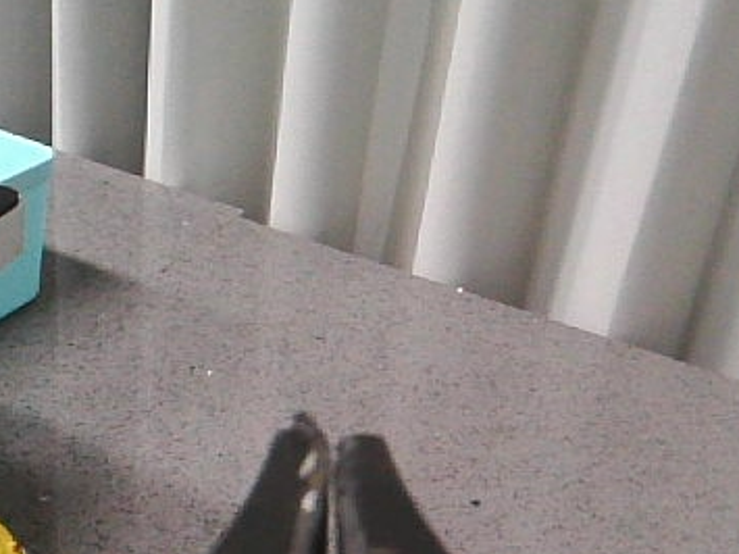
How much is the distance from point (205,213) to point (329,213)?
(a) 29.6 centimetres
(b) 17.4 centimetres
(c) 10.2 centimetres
(c)
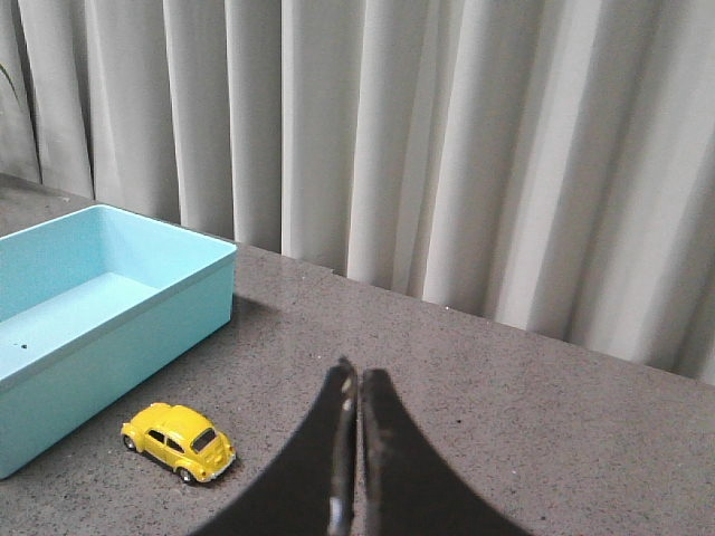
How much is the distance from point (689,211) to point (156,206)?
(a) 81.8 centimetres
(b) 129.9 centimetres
(a)
